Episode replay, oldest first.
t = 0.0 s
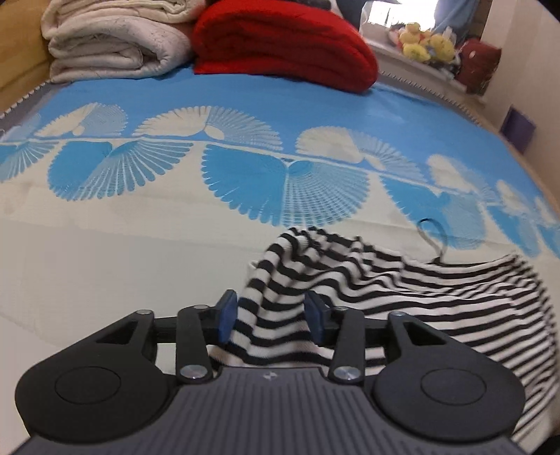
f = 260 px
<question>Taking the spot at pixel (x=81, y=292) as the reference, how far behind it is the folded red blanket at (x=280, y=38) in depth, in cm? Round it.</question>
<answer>about 34cm</answer>
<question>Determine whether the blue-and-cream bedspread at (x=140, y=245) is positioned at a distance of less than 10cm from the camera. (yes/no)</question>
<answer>no</answer>
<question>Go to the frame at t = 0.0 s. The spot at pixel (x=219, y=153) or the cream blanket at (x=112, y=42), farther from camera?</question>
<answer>the cream blanket at (x=112, y=42)</answer>
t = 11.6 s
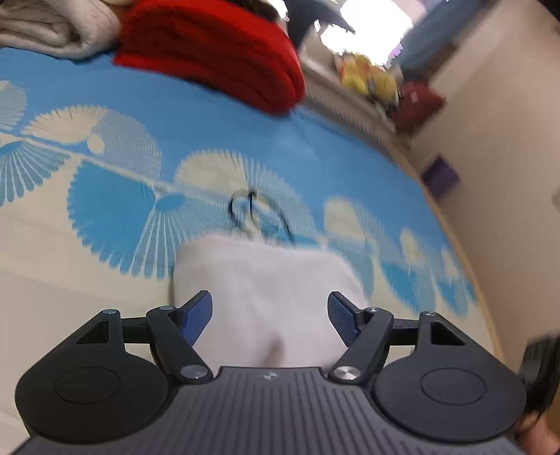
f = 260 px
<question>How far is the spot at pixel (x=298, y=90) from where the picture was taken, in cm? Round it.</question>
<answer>about 68cm</answer>
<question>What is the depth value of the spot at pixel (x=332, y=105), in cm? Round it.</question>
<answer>about 118cm</answer>
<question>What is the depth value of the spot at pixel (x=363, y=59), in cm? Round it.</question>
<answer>about 117cm</answer>
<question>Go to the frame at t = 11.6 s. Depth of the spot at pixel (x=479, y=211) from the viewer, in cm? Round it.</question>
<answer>about 110cm</answer>
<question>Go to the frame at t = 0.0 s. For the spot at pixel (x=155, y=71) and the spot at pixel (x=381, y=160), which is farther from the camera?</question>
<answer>the spot at pixel (x=155, y=71)</answer>
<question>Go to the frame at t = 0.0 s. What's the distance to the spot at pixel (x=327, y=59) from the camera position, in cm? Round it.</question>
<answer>about 60cm</answer>
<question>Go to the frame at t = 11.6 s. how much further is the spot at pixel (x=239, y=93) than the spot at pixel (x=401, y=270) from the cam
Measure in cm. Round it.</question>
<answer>about 10cm</answer>
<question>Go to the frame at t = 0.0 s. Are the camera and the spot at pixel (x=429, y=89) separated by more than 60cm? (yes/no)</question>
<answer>yes</answer>
